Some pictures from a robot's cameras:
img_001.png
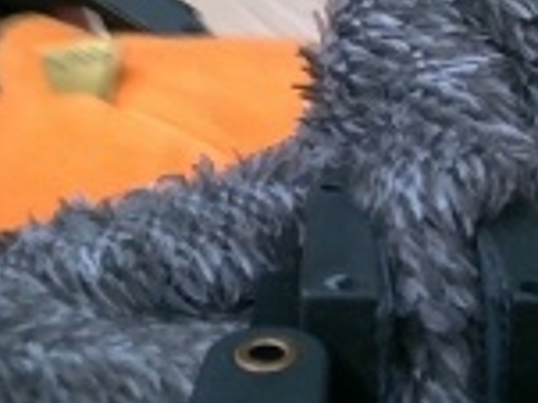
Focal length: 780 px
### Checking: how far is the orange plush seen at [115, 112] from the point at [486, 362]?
~83 mm

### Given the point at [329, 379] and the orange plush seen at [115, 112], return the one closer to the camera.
The point at [329, 379], I think.

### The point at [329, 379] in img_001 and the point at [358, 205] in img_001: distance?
I'd say 25 mm.

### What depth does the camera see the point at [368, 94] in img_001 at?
About 90 mm from the camera.

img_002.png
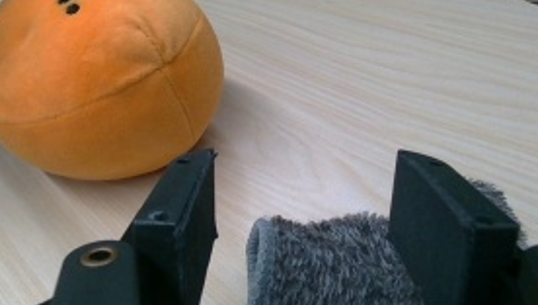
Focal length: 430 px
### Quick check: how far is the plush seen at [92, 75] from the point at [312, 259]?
Somewhere around 121 mm.

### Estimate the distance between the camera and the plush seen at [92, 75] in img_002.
Close to 182 mm.

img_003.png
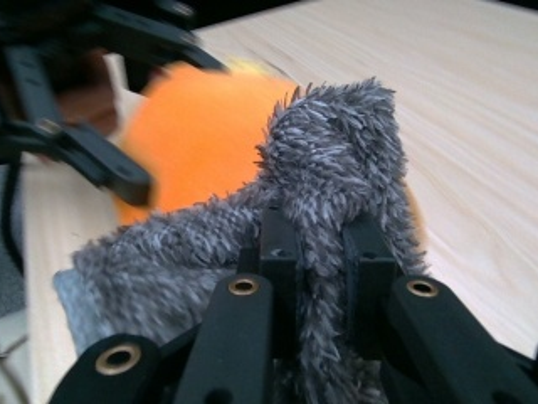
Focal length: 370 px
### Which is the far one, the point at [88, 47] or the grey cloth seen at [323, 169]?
the point at [88, 47]

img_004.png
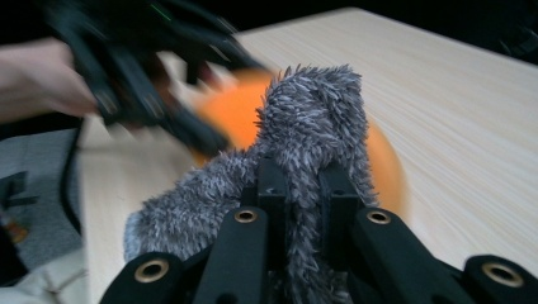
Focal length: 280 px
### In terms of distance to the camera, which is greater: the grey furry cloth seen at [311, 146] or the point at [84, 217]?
The point at [84, 217] lies farther out.

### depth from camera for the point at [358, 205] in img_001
87 mm or so.

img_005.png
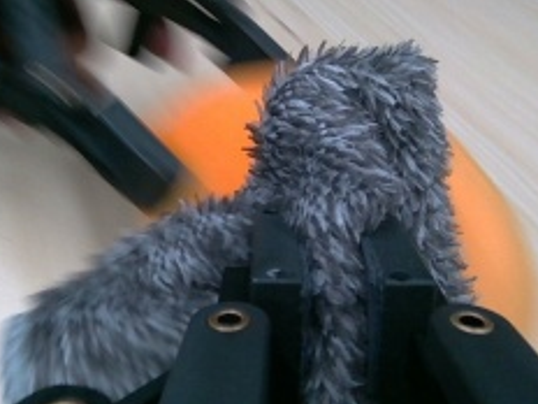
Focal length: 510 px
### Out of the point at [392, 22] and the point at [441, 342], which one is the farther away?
I'd go with the point at [392, 22].

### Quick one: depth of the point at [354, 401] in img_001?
The depth is 76 mm.

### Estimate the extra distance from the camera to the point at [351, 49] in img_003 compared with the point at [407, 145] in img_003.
Around 138 mm deeper.

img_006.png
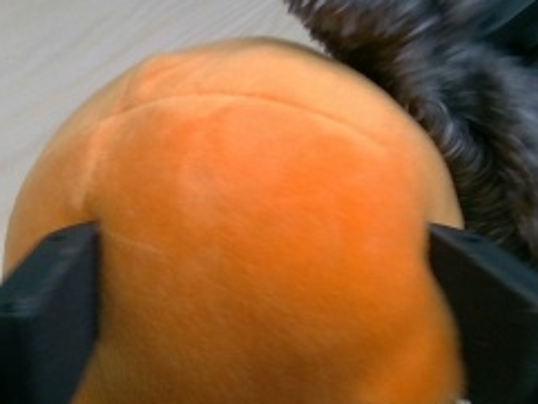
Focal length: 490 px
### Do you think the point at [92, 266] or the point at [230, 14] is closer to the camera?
The point at [92, 266] is closest.

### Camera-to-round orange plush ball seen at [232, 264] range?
Roughly 79 mm.

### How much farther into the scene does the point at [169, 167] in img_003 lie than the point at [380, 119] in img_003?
The point at [169, 167] in img_003 sits 60 mm further back.

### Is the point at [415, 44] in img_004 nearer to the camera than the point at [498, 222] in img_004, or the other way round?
That's the point at [498, 222] in img_004.

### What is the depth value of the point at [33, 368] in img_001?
It's about 88 mm away.

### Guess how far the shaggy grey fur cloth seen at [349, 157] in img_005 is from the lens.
Roughly 87 mm.

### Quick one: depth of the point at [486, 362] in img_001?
The depth is 78 mm.

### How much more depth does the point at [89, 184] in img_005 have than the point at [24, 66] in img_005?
Roughly 130 mm farther from the camera.

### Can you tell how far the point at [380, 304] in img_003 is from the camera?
It's about 71 mm away.

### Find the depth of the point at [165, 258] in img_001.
Roughly 94 mm.

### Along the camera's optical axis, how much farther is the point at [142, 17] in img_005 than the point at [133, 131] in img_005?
The point at [142, 17] in img_005 is farther by 56 mm.

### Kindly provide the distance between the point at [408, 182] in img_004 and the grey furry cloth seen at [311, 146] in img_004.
Approximately 201 mm.

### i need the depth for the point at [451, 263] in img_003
203 mm from the camera.

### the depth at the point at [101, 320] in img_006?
About 82 mm.

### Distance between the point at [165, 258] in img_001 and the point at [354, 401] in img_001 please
approx 30 mm

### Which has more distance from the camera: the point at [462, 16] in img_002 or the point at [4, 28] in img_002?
Probably the point at [462, 16] in img_002.

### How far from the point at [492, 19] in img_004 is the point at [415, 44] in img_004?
My estimate is 1201 mm.

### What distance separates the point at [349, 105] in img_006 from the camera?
95 mm or so.

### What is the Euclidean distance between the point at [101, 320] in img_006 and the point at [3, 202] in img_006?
Straight line: 161 mm.

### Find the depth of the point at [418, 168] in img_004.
That's 260 mm.

